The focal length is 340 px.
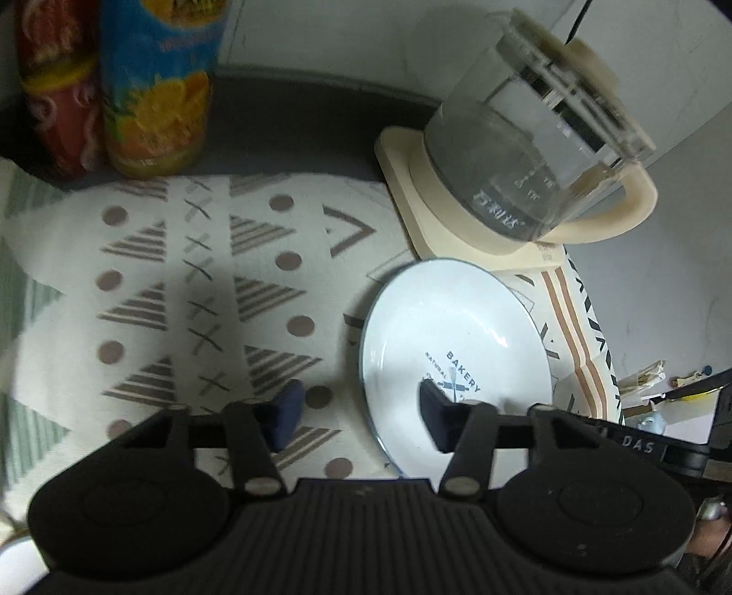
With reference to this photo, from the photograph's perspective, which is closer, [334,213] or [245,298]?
[245,298]

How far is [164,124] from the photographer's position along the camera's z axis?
165 mm

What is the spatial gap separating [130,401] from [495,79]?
30.8cm

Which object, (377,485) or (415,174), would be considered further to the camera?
(415,174)

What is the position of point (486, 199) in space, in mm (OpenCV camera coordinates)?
(91, -79, 233)

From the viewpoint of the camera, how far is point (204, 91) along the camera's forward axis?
0.557ft

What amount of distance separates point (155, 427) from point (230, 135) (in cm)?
23.9

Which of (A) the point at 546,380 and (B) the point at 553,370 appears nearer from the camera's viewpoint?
(A) the point at 546,380

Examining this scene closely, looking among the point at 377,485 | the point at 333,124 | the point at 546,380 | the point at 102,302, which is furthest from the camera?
the point at 333,124

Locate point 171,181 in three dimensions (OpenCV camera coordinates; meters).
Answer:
(-0.139, -0.091, 0.207)

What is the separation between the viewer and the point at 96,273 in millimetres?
168

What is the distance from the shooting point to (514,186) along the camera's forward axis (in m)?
0.213

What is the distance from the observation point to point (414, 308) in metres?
0.238

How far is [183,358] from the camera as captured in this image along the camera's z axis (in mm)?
178

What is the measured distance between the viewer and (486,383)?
0.258 metres

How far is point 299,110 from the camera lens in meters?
0.264

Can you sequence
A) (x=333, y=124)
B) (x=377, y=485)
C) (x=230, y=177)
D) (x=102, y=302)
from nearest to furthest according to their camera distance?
1. (x=377, y=485)
2. (x=102, y=302)
3. (x=230, y=177)
4. (x=333, y=124)

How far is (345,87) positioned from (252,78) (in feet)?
0.289

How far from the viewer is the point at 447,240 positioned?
270mm

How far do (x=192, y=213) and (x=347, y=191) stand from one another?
125 mm

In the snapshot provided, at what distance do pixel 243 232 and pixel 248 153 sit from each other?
2.88 inches

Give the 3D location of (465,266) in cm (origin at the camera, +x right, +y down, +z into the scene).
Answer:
(8.0, -3.0, 25.5)

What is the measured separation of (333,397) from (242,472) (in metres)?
0.147
